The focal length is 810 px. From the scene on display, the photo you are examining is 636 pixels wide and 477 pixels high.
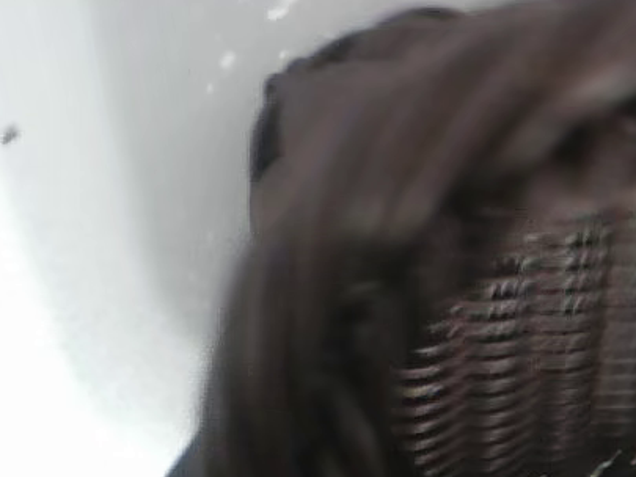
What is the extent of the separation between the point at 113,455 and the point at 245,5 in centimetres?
11.2

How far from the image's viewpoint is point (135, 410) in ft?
0.63

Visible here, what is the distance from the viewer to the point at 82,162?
165 millimetres

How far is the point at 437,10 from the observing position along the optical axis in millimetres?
176

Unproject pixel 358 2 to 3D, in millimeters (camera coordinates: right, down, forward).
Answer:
(8, -49, 170)

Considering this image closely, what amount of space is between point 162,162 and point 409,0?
62 millimetres

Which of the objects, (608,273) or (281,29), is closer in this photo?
(281,29)

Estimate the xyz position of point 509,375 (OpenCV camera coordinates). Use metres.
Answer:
(0.051, 0.037, 0.218)

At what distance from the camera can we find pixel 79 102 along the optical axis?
0.16 meters

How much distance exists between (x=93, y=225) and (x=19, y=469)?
6.6cm

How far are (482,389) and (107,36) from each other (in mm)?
131

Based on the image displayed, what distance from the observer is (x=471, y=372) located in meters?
0.21

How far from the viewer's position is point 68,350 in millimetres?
182

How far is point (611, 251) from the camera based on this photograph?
0.21m

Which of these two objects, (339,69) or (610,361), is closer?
(339,69)

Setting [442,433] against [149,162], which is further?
[442,433]

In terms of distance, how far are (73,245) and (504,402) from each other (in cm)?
12.2

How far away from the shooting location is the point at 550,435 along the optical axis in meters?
0.23

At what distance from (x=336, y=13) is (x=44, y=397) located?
0.356 feet

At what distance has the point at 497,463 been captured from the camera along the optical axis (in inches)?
8.94

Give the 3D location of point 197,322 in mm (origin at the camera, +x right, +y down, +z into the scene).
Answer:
(-28, 20, 188)
